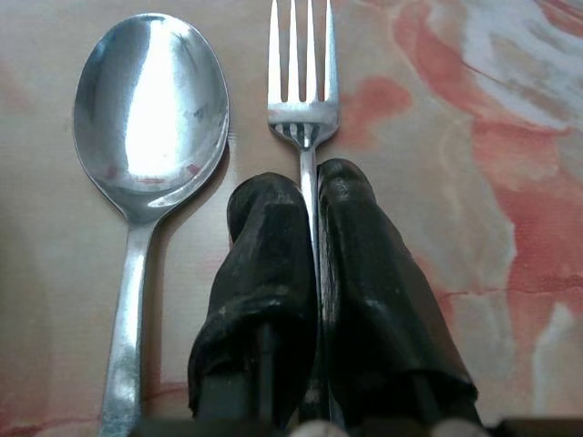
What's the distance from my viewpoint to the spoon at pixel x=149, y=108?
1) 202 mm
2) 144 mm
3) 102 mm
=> 3
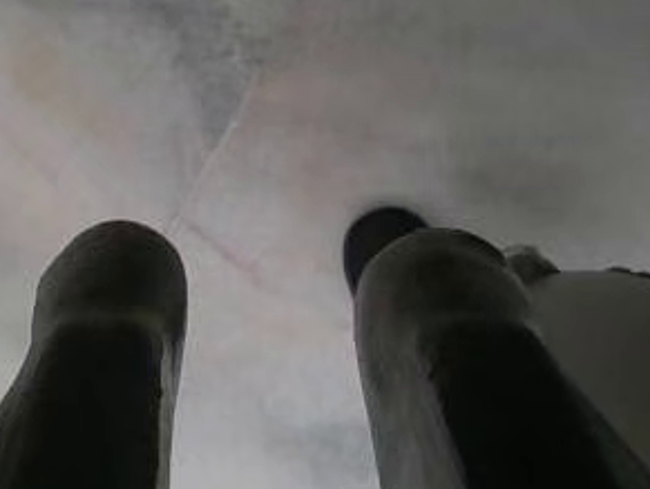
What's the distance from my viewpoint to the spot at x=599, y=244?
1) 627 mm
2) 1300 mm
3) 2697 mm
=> 1
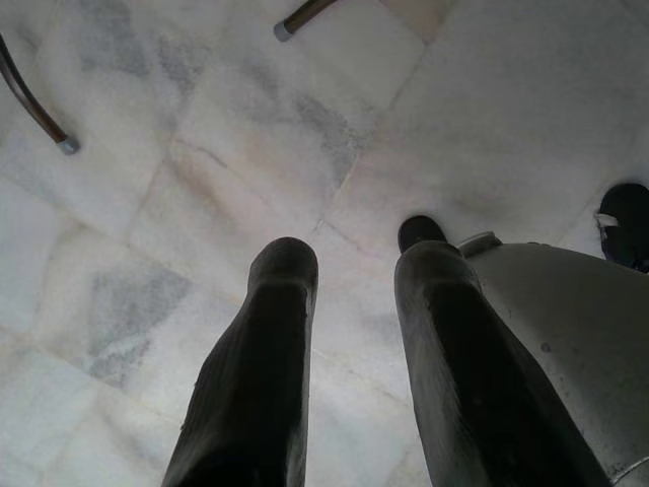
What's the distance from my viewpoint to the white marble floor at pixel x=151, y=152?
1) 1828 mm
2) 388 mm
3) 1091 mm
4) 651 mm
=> 4
